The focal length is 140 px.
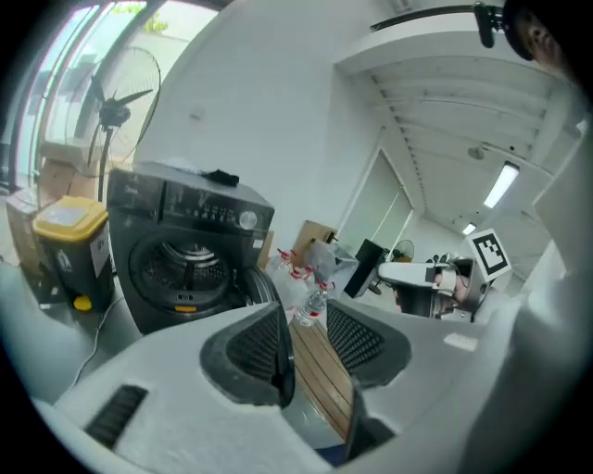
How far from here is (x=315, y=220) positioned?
176.3 cm

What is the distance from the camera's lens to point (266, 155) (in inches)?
44.01

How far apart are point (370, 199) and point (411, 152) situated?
4.224 ft

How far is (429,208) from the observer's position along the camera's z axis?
379.6cm

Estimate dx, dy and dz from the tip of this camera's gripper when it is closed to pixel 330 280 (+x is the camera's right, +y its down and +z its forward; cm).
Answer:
(32.2, 46.9, 140.9)

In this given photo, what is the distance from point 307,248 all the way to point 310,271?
44.1 cm

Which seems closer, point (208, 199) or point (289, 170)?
point (208, 199)

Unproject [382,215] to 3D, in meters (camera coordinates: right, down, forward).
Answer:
(1.892, -0.463, 2.985)

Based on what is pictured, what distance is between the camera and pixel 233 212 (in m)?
0.455

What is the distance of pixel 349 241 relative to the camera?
8.769ft

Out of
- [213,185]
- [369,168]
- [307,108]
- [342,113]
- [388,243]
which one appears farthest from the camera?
[388,243]

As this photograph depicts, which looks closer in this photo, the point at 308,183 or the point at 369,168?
the point at 308,183

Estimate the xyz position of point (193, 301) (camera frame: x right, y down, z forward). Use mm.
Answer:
(-477, 295, 493)

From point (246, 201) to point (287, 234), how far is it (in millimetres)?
1167

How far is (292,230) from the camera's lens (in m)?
1.641

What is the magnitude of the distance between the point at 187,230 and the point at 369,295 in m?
3.262

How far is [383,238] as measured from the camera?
143.43 inches

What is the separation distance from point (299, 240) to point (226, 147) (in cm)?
124.0

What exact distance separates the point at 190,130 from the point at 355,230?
2.736 metres

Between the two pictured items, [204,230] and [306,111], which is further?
[306,111]

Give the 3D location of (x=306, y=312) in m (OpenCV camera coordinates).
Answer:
(0.048, 0.744, 1.235)

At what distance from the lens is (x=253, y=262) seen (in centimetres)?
59.6

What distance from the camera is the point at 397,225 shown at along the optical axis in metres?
3.938

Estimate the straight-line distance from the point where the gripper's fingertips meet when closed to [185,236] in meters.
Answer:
0.486

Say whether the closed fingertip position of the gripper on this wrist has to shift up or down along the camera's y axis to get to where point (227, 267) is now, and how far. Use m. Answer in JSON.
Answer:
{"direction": "down", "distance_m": 0.079}

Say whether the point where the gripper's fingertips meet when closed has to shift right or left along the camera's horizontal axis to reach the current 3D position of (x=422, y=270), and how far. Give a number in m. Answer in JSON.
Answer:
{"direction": "right", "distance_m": 0.147}

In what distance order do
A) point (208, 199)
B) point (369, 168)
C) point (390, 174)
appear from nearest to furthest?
point (208, 199)
point (369, 168)
point (390, 174)
